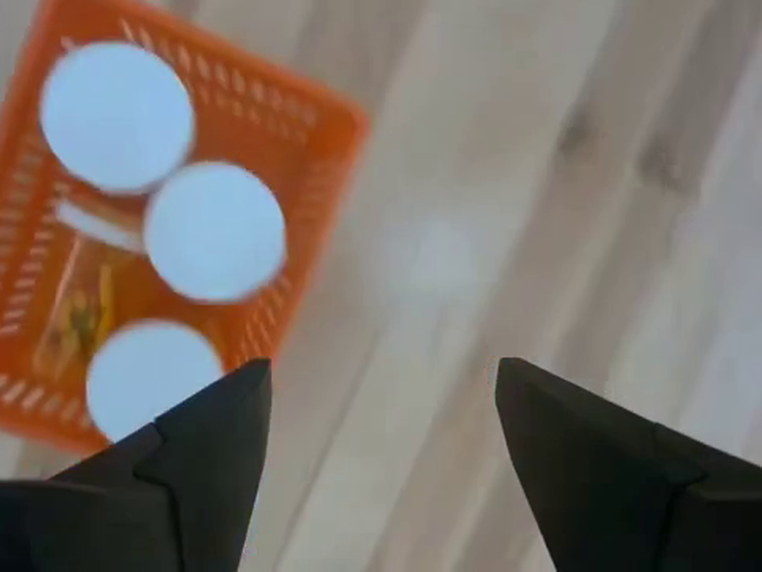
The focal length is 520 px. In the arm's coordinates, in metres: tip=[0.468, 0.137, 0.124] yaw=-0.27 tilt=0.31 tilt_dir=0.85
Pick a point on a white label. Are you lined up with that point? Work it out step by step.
White label: at (100, 224)
Where the gripper would land: (318, 306)
Gap right in the image: about -0.092 m
Gap up in the image: about 0.038 m
Image right, in the arm's axes = (cos(yaw), sin(yaw)) = (cos(-0.27), sin(-0.27)) = (0.964, -0.267)
Image up, in the arm's axes = (-sin(yaw), cos(yaw)) = (0.267, 0.964)
Move = gap right * image right + gap up * image up = -0.092 * (0.964, -0.267) + 0.038 * (0.267, 0.964) = (-0.079, 0.061) m
Target = tip + move = (0.468, 0.137) + (-0.079, 0.061) = (0.389, 0.198) m
Length of the move = sqrt((-0.079)^2 + 0.061^2) = 0.100 m
Lined up (within 0.02 m)? 0.100 >= 0.02, so no
